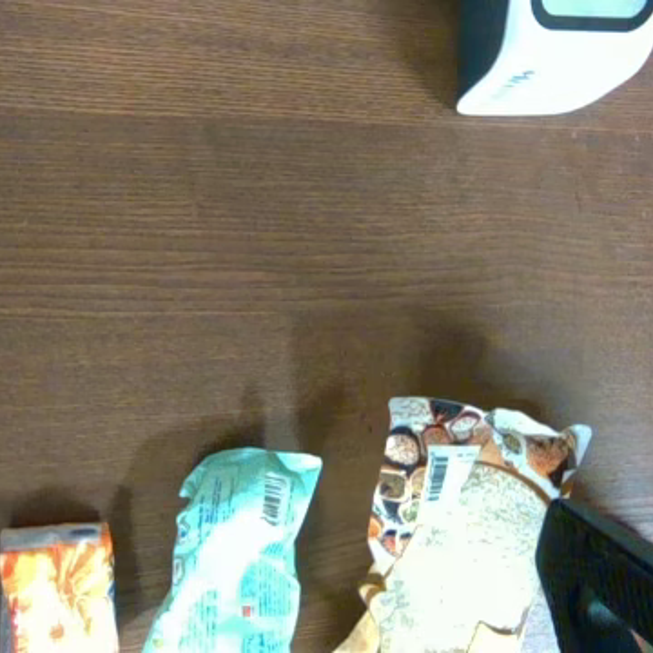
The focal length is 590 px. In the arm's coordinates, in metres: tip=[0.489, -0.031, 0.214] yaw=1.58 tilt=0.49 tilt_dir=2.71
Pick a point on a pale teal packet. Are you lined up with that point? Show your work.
Pale teal packet: pixel (227, 610)
Going straight down, the gripper lands at: (157, 385)
Error right in the image ≈ 0.032 m
Error up in the image ≈ -0.107 m
Image right, in the arm's axes = (cos(yaw), sin(yaw)) = (cos(1.58), sin(1.58)) = (-0.009, 1.000)
Image up, in the arm's axes = (-sin(yaw), cos(yaw)) = (-1.000, -0.009)
Move = error right × image right + error up × image up = 0.032 × (-0.009, 1.000) + (-0.107) × (-1.000, -0.009) = (0.107, 0.033) m
New position = tip + move = (0.489, -0.031) + (0.107, 0.033) = (0.596, 0.002) m
Distance to move = √(0.107² + 0.033²) = 0.112 m
Lined up (within 0.02 m)? 0.112 ≥ 0.02, so no
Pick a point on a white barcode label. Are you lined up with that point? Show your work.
White barcode label: pixel (450, 456)
Going straight down, the gripper lands at: (157, 385)
Error right in the image ≈ 0.147 m
Error up in the image ≈ -0.035 m
Image right, in the arm's axes = (cos(yaw), sin(yaw)) = (cos(1.58), sin(1.58)) = (-0.009, 1.000)
Image up, in the arm's axes = (-sin(yaw), cos(yaw)) = (-1.000, -0.009)
Move = error right × image right + error up × image up = 0.147 × (-0.009, 1.000) + (-0.035) × (-1.000, -0.009) = (0.034, 0.147) m
New position = tip + move = (0.489, -0.031) + (0.034, 0.147) = (0.523, 0.116) m
Distance to move = √(0.034² + 0.147²) = 0.151 m
Lined up (within 0.02 m)? 0.151 ≥ 0.02, so no
